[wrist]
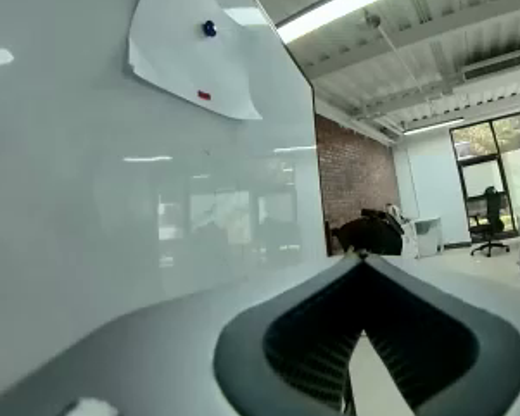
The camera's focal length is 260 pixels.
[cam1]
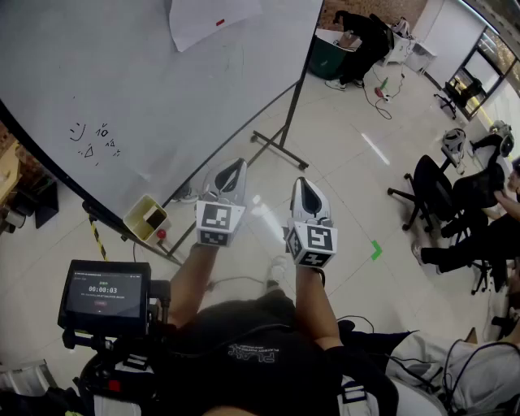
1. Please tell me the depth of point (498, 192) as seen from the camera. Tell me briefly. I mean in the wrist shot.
About 3.54 m.
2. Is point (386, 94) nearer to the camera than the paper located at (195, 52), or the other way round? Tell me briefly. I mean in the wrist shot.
The paper located at (195, 52), I think.
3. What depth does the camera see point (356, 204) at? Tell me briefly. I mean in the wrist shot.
3.75 m.
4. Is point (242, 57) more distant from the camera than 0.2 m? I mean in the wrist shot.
Yes.
